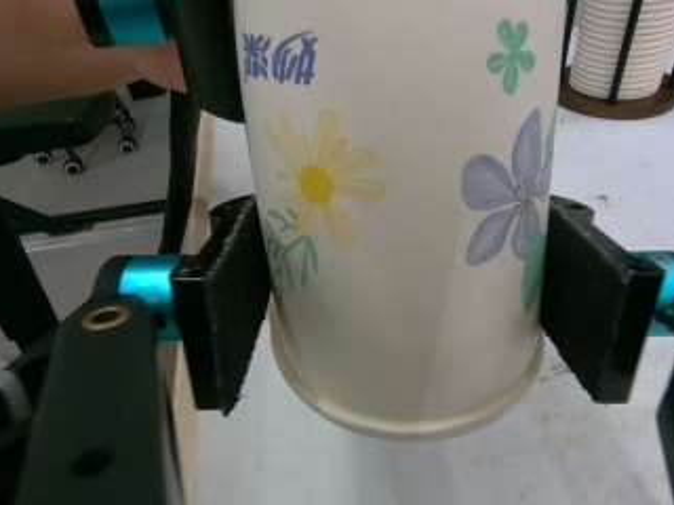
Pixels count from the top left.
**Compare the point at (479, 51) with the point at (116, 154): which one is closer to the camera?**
The point at (479, 51).

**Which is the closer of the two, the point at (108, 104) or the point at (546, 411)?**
The point at (546, 411).

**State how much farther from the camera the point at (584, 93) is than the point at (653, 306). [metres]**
0.309 meters.

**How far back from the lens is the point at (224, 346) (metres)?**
0.081 meters.

